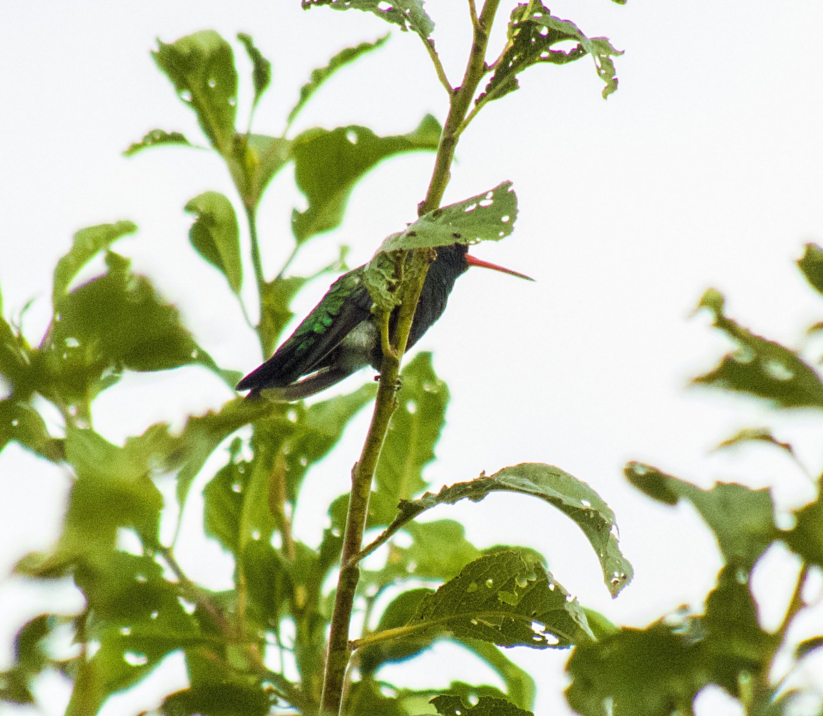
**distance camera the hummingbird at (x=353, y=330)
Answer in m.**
0.396 m

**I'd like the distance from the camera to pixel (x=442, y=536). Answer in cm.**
30.5 cm

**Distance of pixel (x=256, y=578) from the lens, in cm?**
28.3 cm

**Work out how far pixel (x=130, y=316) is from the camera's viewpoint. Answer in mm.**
174 mm

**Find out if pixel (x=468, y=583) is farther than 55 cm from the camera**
No

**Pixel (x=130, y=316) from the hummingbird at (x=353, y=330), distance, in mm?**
223 mm

